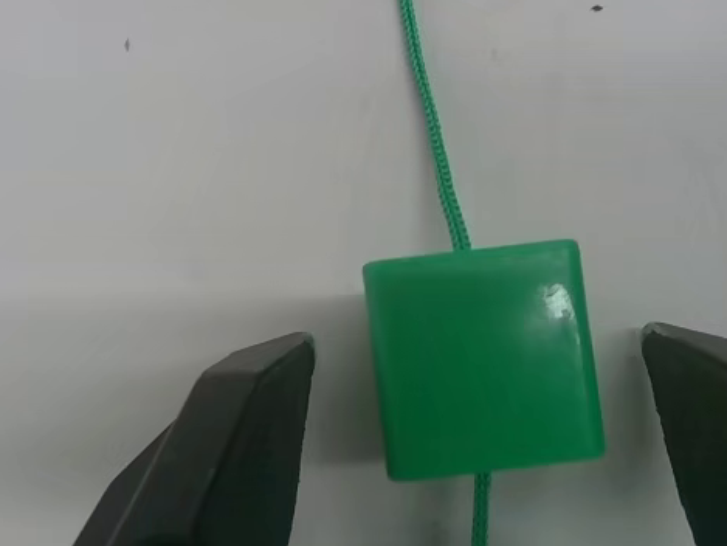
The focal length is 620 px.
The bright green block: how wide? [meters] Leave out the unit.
0.029
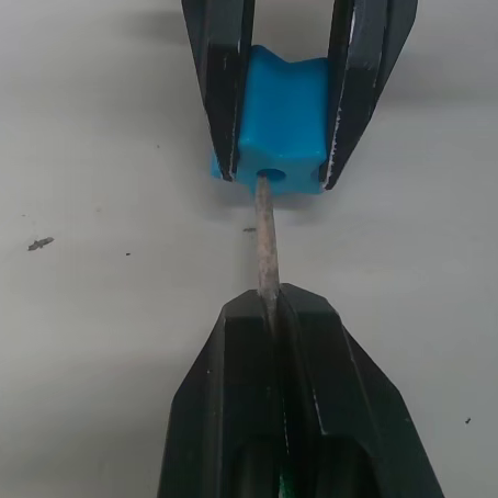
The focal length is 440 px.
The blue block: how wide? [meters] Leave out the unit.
0.020
